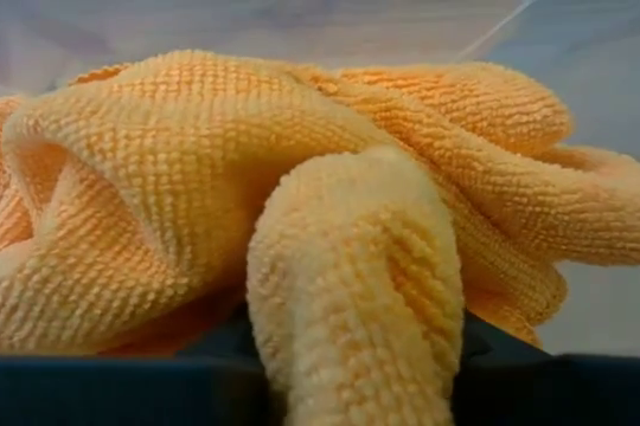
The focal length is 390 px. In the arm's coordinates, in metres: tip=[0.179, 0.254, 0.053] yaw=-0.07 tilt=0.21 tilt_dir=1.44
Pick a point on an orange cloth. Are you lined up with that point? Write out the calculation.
Orange cloth: pixel (281, 225)
Spot straight below the gripper: (344, 283)
Error right in the picture: about -0.014 m
Error up in the picture: about 0.025 m
Picture right, in the arm's axes = (cos(yaw), sin(yaw)) = (cos(-0.07), sin(-0.07)) = (0.998, -0.070)
Picture up, in the arm's axes = (-sin(yaw), cos(yaw)) = (0.070, 0.998)
Move = error right * picture right + error up * picture up = -0.014 * (0.998, -0.070) + 0.025 * (0.070, 0.998) = (-0.012, 0.026) m
Target = tip + move = (0.179, 0.254) + (-0.012, 0.026) = (0.167, 0.280) m
Length of the move = sqrt((-0.012)^2 + 0.026^2) = 0.029 m
Lined up (within 0.02 m)? 0.029 >= 0.02, so no
